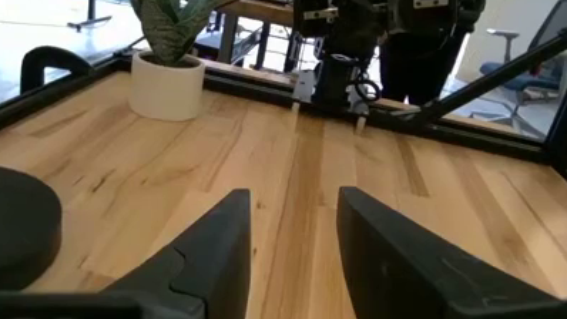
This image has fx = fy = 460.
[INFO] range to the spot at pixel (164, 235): 16 in
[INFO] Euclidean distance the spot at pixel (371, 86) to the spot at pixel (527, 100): 121 in
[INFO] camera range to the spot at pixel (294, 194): 20 in
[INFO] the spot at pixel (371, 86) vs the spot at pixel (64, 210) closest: the spot at pixel (64, 210)
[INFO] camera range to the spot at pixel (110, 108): 24 in
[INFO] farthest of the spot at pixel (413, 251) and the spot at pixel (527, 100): the spot at pixel (527, 100)
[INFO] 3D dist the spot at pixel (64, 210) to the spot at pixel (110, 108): 10 in
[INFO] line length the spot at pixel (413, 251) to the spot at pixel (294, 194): 17 in
